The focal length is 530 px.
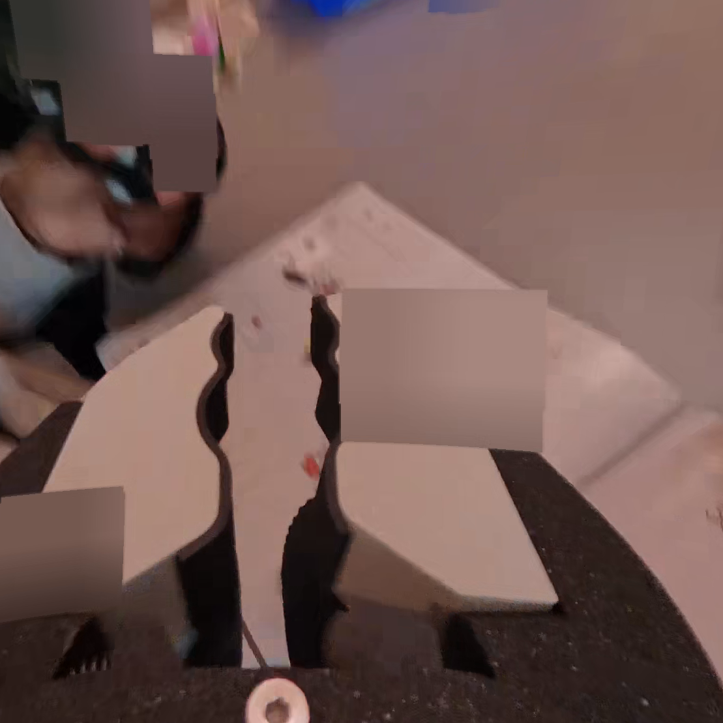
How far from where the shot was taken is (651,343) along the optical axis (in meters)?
0.219

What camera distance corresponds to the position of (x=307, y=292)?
271 millimetres

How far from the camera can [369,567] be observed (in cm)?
7.0

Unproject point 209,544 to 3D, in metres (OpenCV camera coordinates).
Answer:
(-0.021, 0.024, 0.067)

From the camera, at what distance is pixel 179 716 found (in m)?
0.047

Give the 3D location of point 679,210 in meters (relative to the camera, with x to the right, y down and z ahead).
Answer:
(0.132, -0.065, 0.250)

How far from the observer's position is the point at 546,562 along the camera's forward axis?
7.2cm

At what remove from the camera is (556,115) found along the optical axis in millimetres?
305

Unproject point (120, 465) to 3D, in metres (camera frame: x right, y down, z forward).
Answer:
(-0.038, 0.016, 0.076)

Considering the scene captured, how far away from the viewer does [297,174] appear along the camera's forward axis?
0.330 meters

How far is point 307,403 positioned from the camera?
23.3 cm

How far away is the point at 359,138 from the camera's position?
33.6 cm
